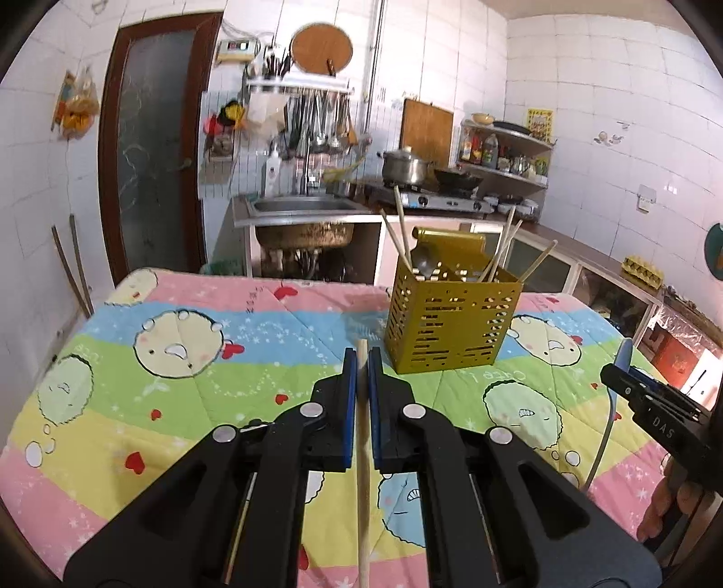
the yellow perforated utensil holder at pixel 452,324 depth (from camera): 316 millimeters
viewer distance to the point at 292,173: 1403 millimeters
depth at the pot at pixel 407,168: 1325 millimeters
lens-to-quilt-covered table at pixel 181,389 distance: 253 millimeters
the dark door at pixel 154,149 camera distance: 1043 millimeters
